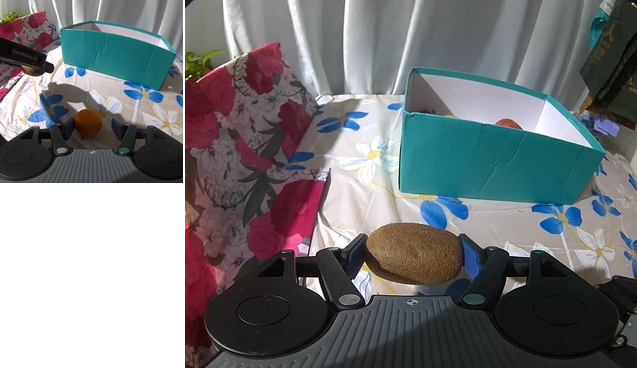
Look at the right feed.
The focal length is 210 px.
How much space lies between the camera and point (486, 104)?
0.377m

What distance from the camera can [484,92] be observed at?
361 mm

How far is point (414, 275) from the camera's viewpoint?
116mm

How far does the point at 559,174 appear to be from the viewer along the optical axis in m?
0.231

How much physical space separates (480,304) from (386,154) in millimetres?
282

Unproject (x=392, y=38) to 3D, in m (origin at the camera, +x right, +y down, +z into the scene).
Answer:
(-0.043, -0.338, 0.394)

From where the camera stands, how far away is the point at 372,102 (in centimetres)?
45.8

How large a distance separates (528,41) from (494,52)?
0.117 meters

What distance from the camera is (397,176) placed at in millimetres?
291

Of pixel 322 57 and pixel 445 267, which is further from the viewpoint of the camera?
pixel 322 57

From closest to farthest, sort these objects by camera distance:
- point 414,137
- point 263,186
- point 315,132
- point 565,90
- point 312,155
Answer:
point 414,137, point 263,186, point 312,155, point 315,132, point 565,90

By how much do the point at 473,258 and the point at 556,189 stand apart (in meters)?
0.226

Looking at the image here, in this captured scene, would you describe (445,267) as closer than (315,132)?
Yes

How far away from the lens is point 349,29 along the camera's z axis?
1.164 ft

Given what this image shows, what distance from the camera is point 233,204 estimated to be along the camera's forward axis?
0.644ft

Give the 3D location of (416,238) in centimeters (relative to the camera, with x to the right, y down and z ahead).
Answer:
(0.3, 3.0, 12.4)

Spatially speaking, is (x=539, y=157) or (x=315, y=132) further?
(x=315, y=132)

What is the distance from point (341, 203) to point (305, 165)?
10.3 centimetres

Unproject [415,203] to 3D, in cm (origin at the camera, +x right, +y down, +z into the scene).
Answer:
(0.5, 2.0, 25.9)

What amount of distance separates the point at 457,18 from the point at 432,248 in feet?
1.674

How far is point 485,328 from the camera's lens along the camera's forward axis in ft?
0.153

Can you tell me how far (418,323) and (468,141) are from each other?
18.7 centimetres

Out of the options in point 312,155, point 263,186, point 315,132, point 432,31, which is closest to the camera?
point 263,186
